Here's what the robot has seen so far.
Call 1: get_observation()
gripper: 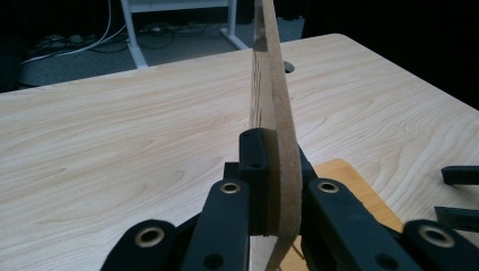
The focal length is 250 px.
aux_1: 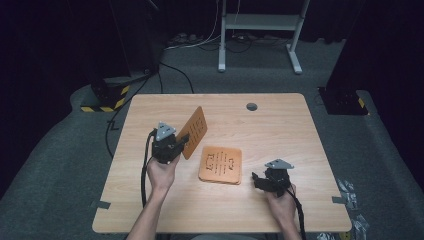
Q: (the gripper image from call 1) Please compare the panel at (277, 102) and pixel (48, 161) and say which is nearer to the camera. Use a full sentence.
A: In the comparison between the panel at (277, 102) and pixel (48, 161), the closer to the camera is the panel at (277, 102).
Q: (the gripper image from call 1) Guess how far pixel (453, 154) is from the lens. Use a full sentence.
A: The picture puts pixel (453, 154) at a depth of 34.9 cm.
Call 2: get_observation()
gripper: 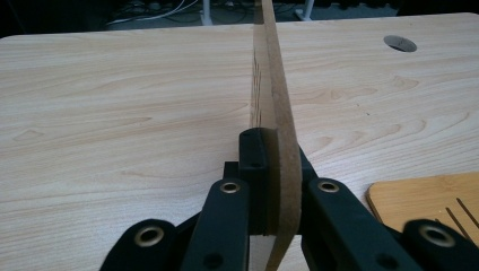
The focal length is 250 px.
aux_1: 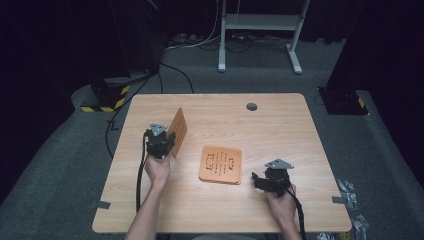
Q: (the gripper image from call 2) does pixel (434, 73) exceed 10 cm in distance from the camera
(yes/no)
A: Yes
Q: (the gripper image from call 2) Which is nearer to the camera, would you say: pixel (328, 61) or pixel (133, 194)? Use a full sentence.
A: Between pixel (328, 61) and pixel (133, 194), the one more in the foreground is pixel (133, 194).
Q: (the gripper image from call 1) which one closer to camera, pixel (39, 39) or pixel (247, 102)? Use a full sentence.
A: From the camera's viewpoint, the closer of pixel (39, 39) and pixel (247, 102) is pixel (247, 102).
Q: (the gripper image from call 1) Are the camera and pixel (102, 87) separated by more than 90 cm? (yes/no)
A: No
